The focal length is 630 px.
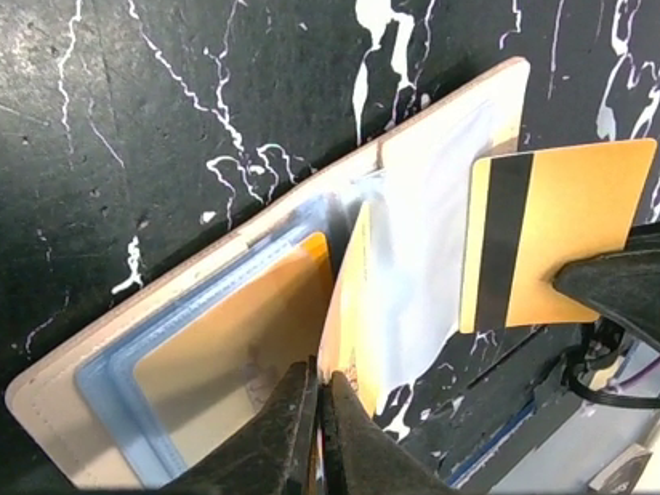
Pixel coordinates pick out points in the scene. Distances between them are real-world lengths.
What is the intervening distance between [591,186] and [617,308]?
52 millimetres

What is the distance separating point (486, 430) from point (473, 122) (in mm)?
206

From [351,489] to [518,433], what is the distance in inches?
12.84

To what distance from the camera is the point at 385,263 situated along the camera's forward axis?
18.2cm

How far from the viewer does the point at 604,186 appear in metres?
0.195

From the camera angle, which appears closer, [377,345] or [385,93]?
[385,93]

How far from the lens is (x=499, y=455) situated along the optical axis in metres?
0.363

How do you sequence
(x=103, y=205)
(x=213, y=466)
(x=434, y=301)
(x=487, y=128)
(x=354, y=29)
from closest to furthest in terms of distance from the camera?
(x=213, y=466), (x=103, y=205), (x=354, y=29), (x=487, y=128), (x=434, y=301)

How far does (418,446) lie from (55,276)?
0.662 ft

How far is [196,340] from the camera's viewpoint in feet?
0.450

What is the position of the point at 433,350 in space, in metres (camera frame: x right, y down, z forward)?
(0.038, 0.038, 0.231)

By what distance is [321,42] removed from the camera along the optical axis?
0.139m

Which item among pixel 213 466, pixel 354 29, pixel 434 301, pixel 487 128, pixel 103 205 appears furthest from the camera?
pixel 434 301

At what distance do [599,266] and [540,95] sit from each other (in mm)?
61

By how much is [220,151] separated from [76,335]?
47 mm

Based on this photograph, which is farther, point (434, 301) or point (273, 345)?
point (434, 301)

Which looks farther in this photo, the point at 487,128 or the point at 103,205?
the point at 487,128

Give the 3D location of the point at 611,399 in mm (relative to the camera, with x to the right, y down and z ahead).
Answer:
(160, 87, 351)

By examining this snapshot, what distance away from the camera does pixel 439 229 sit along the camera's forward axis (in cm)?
19.6

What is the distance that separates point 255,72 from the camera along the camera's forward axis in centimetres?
13.0

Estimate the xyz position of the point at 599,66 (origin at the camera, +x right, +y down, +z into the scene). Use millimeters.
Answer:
(101, -68, 241)

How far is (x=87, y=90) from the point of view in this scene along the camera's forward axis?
4.21 inches

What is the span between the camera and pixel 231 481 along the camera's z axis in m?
0.078
